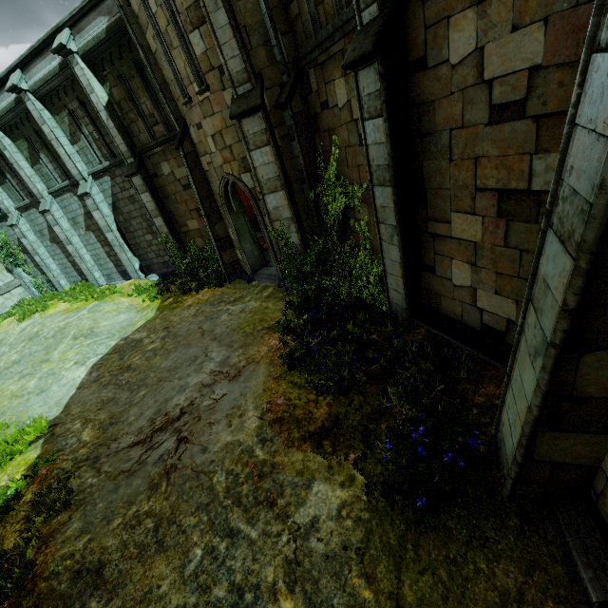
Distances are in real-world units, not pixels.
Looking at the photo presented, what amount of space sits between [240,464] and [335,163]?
7.00m

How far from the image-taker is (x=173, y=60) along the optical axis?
866 centimetres

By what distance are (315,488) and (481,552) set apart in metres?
2.15

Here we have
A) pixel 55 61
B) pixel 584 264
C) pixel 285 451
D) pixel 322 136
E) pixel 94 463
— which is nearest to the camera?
pixel 584 264

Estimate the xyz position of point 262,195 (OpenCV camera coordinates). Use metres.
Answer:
(-1.20, -3.16, 8.84)

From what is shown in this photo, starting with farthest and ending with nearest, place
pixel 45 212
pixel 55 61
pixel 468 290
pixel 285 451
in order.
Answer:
pixel 45 212
pixel 55 61
pixel 468 290
pixel 285 451

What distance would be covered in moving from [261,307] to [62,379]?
6762 mm

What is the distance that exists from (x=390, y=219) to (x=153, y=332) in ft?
30.3

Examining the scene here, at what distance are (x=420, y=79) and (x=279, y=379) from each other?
6.10 meters

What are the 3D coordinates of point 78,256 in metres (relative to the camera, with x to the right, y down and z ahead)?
(-13.14, -2.79, 17.70)

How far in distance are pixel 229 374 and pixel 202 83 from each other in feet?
26.8

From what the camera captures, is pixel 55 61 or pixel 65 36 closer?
pixel 65 36

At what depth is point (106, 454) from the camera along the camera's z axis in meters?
6.46

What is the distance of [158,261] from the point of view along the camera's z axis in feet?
54.0

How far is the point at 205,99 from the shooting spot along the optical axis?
878 centimetres

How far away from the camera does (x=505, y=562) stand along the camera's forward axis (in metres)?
3.39

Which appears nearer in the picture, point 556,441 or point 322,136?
point 556,441

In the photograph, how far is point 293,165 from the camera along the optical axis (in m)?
8.75

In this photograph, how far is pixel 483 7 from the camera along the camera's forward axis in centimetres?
367

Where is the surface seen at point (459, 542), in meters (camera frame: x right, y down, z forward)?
(1.84, 2.83, 3.60)

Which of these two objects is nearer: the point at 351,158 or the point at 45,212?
the point at 351,158

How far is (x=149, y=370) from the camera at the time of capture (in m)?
8.98

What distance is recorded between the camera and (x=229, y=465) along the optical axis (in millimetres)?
5391
